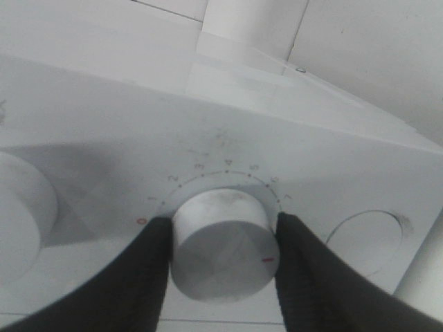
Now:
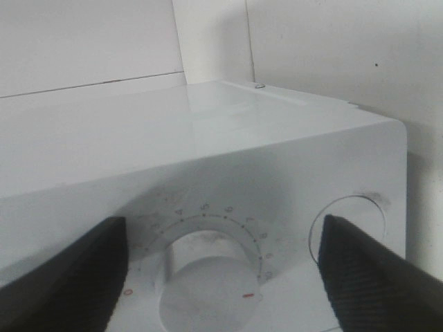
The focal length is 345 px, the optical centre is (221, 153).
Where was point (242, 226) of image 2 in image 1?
[278, 200]
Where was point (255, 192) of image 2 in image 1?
[305, 173]
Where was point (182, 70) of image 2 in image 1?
[201, 20]
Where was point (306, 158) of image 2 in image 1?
[367, 160]
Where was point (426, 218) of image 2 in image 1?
[427, 257]
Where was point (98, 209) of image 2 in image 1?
[154, 125]
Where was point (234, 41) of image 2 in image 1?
[280, 15]
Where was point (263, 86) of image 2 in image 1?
[304, 71]
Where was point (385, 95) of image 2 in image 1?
[439, 130]
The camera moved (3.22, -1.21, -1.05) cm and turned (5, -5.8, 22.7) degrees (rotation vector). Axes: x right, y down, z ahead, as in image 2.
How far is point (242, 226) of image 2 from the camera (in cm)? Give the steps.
In image 1: (278, 200)
Lens distortion: small
Corrected for the turn = (278, 200) rotated by (-5, 5.8, -22.7) degrees = (335, 198)
Shift in x = 335 - 242 = 93 px
Pixels from centre = 335 - 221 = 114 px
Depth = (focal length × move right - pixels from centre × move ahead) / shift = (345 × 3.22 - 114 × (-1.05)) / 93 = (1110.9 - (-119.7)) / 93 = 1230.6 / 93 = 13.2 cm
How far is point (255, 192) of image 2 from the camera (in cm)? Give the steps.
In image 1: (305, 173)
Lens distortion: small
Corrected for the turn = (305, 173) rotated by (-5, 5.8, -22.7) degrees = (350, 161)
Shift in x = 350 - 255 = 95 px
Pixels from centre = 350 - 221 = 129 px
Depth = (focal length × move right - pixels from centre × move ahead) / shift = (345 × 3.22 - 129 × (-1.05)) / 95 = (1110.9 - (-135.45)) / 95 = 1246.35 / 95 = 13.1 cm
